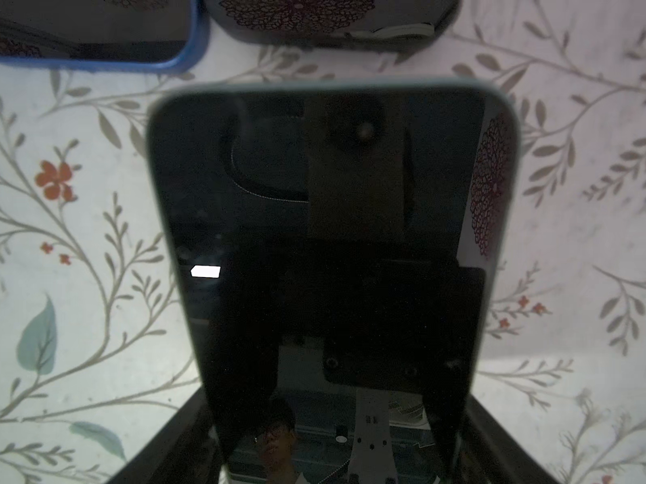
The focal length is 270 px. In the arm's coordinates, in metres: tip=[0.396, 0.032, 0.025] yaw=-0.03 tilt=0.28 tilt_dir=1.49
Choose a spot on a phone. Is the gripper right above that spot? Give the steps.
Phone: pixel (90, 34)
Spot straight below the gripper: (334, 366)
Gap right in the image ≈ -0.070 m
Gap up in the image ≈ 0.105 m
Image right, in the arm's axes = (cos(yaw), sin(yaw)) = (cos(-0.03), sin(-0.03)) = (1.000, -0.030)
Image up, in the arm's axes = (-sin(yaw), cos(yaw)) = (0.030, 1.000)
Move = gap right · image right + gap up · image up = -0.070 · (1.000, -0.030) + 0.105 · (0.030, 1.000) = (-0.067, 0.107) m
New position = tip + move = (0.396, 0.032) + (-0.067, 0.107) = (0.329, 0.139) m
Distance to move = √((-0.067)² + 0.107²) = 0.126 m
Lined up (within 0.02 m)? 0.126 ≥ 0.02, so no
